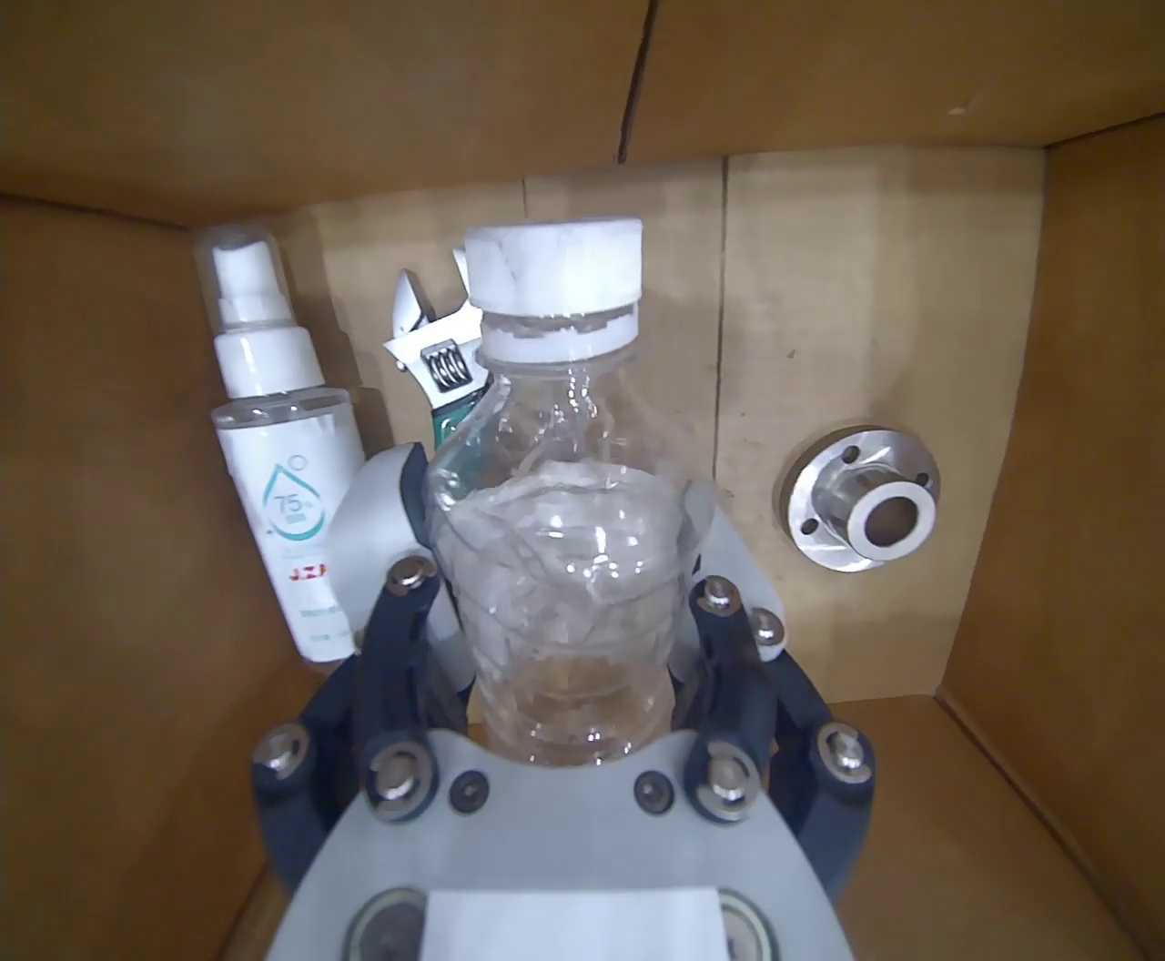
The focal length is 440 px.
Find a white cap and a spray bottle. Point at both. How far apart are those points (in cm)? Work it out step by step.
White cap: pixel (576, 268), depth ≈ 7.3 cm
Spray bottle: pixel (288, 439), depth ≈ 12.4 cm
Offset across the image ≈ 8.6 cm
Depth offset = 12.4 - 7.3 = 5.1 cm
Distance = √(offset across the image² + depth offset²) = √(8.6² + 5.1²) = 10.0 cm
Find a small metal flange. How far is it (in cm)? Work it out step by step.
Location: (859, 505)
Edges: (789, 534), (934, 461)
Size in the image = √((934 - 789)² + (534 - 461)²) = 162 px
True size ≈ 5.7 cm
Distance = focal length · true size / size in the image = 440 · 5.7 / 162 = 15.5 cm
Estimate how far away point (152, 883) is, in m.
0.106
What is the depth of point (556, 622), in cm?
8.8
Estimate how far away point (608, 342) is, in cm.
8.3
